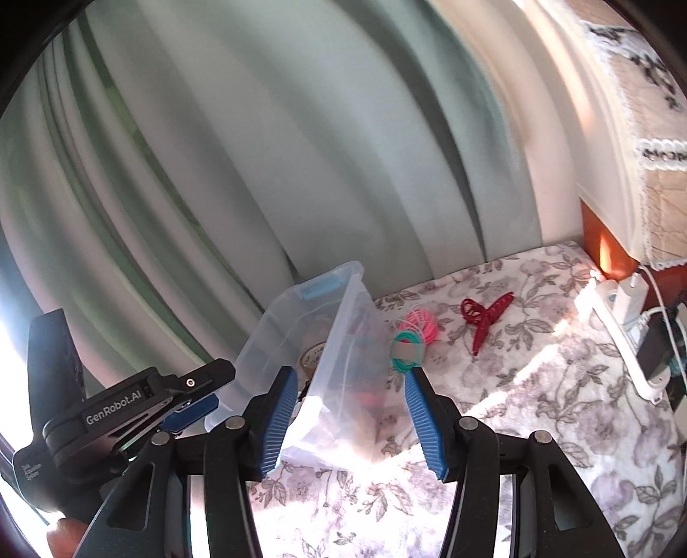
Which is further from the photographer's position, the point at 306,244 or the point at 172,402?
the point at 306,244

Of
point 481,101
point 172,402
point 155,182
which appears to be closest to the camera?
point 172,402

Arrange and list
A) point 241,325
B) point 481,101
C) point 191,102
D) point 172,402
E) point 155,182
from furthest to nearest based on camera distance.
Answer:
1. point 241,325
2. point 155,182
3. point 191,102
4. point 481,101
5. point 172,402

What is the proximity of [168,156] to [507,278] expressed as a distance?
70.7 cm

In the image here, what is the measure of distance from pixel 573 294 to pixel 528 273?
10.3 cm

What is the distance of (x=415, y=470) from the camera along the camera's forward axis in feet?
0.90

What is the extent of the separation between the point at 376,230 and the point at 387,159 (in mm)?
142

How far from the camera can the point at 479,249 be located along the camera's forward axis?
44.5cm

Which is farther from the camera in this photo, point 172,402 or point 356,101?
point 356,101

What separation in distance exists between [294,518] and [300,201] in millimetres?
522

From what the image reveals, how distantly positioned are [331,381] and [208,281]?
0.37 metres

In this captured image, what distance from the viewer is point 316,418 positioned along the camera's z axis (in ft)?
0.73

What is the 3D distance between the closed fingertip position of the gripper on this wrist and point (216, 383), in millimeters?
91

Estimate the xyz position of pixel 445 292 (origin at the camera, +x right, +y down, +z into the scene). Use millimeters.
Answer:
(188, -18, 491)

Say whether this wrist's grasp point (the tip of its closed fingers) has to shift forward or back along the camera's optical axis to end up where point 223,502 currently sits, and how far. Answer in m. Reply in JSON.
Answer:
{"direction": "back", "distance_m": 0.084}

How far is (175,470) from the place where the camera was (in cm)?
5.4

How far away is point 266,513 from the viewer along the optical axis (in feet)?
1.02

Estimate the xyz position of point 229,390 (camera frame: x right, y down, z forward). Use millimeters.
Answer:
(-181, 135, 359)

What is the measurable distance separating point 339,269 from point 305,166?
0.19 meters

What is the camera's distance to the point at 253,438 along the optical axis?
0.237 ft

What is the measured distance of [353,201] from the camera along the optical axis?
0.43 meters

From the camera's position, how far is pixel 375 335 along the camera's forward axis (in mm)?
417

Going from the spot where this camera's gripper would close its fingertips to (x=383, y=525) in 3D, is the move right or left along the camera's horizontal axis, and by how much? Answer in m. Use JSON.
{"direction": "right", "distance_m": 0.041}

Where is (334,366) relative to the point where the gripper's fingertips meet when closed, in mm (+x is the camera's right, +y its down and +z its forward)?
(-17, 35, 159)

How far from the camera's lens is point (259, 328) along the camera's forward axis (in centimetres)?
45.2

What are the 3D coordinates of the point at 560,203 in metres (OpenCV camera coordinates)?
(0.392, -0.183, 0.343)

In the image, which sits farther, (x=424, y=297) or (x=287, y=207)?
(x=424, y=297)
